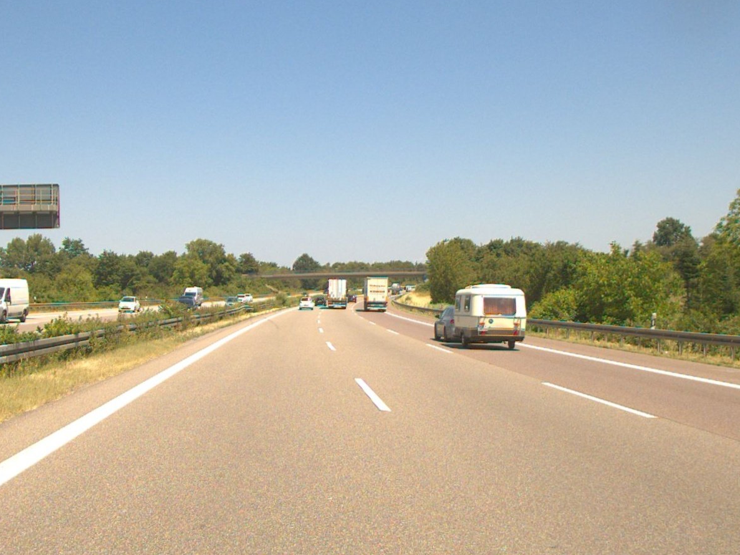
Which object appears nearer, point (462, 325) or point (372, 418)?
point (372, 418)

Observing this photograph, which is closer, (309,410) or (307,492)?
(307,492)

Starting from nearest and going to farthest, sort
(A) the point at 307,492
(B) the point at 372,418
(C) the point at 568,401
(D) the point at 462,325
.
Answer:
1. (A) the point at 307,492
2. (B) the point at 372,418
3. (C) the point at 568,401
4. (D) the point at 462,325

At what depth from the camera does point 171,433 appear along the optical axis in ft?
37.3

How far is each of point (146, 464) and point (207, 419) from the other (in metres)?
3.49

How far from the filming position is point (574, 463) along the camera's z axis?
992cm

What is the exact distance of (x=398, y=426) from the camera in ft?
40.6

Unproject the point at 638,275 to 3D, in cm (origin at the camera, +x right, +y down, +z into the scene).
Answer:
(1455, -7, 5616)

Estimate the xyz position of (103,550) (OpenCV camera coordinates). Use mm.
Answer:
(-1632, 1593, 6039)

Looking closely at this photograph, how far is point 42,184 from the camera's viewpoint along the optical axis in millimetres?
65587

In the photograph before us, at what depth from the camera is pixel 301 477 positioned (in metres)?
8.76

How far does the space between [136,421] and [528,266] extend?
62.4 m

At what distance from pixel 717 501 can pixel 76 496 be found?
5055 millimetres

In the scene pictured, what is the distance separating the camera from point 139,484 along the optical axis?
8.16 metres

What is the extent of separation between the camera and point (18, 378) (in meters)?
16.0

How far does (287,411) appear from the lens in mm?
13912

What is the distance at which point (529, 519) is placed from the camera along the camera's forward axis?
733cm

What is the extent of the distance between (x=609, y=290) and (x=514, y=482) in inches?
1952

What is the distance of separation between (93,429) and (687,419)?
26.1ft

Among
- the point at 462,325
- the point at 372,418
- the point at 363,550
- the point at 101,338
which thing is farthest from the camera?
the point at 462,325

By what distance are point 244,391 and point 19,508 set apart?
969 centimetres

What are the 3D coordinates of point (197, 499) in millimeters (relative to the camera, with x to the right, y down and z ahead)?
(-1311, 1613, 7556)
